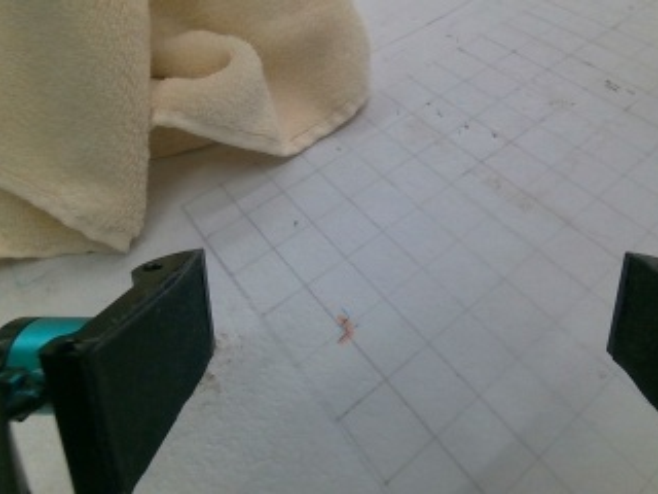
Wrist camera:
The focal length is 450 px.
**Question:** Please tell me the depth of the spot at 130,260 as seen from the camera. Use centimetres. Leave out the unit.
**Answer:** 19.3

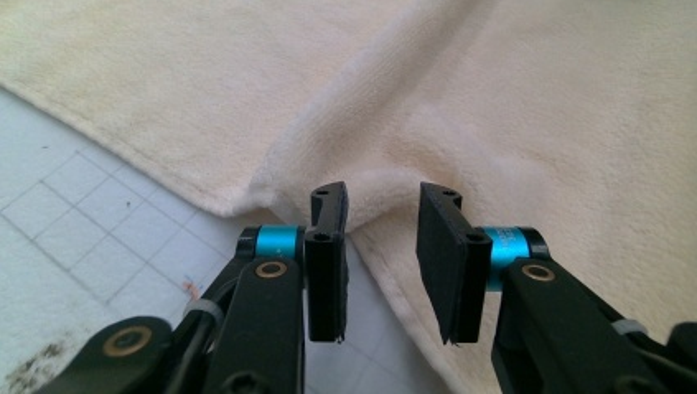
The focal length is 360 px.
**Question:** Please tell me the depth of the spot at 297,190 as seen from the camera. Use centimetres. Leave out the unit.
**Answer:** 15.1

